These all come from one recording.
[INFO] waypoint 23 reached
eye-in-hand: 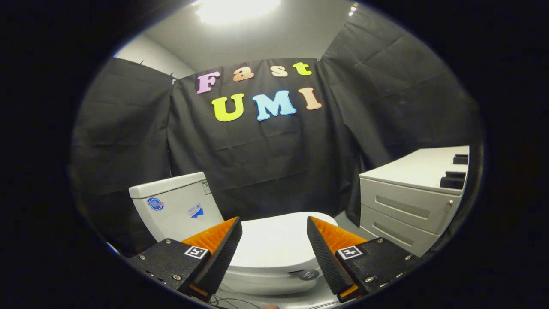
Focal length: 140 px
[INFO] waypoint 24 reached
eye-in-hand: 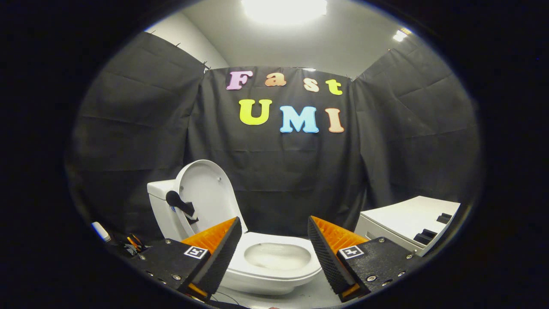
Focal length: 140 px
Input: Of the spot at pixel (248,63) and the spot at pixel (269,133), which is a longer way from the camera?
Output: The more distant is the spot at pixel (248,63).
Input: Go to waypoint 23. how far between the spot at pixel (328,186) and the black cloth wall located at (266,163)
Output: 0.65 metres or so.
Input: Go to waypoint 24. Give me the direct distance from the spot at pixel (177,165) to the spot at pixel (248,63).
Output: I get 2.74 metres.
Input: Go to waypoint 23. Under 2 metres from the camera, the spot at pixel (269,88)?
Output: Yep.
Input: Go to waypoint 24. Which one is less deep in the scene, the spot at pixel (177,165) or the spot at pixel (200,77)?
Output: The spot at pixel (177,165) is nearer.
